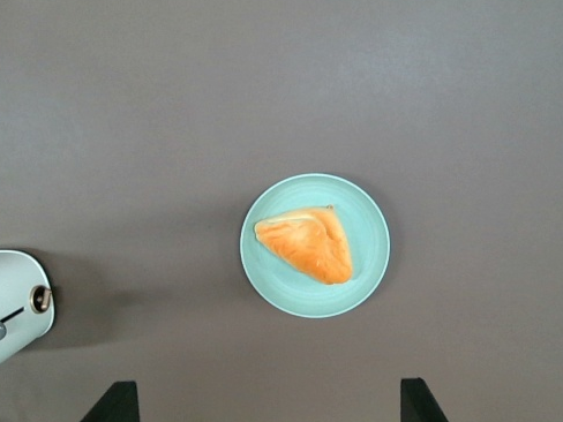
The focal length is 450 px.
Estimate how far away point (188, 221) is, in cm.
61.9
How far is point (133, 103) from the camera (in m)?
0.588
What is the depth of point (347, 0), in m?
0.550
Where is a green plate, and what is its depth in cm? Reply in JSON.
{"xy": [290, 291], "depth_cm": 62.1}
